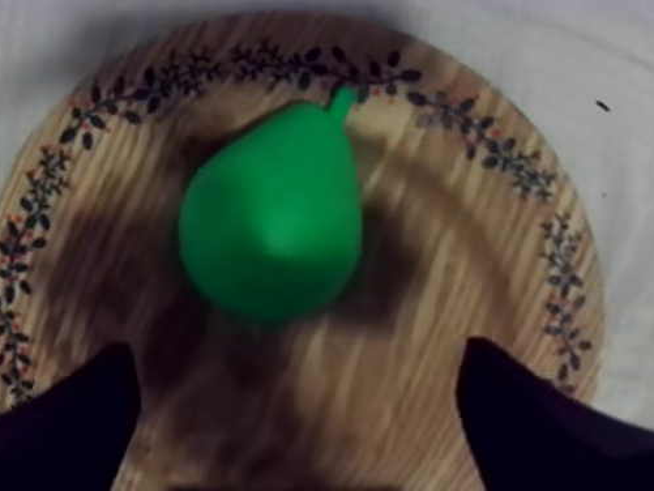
| lens-to-point at (405, 129) distance | 20.4 centimetres |
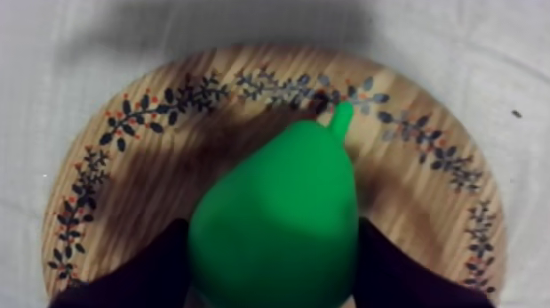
| lens-to-point at (440, 257) distance | 18.6 centimetres |
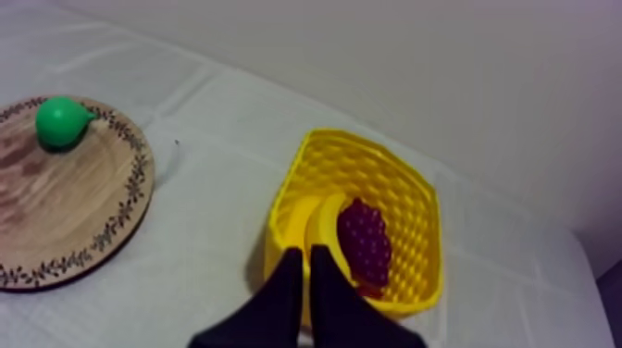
| lens-to-point at (124, 90) distance | 49.5 centimetres |
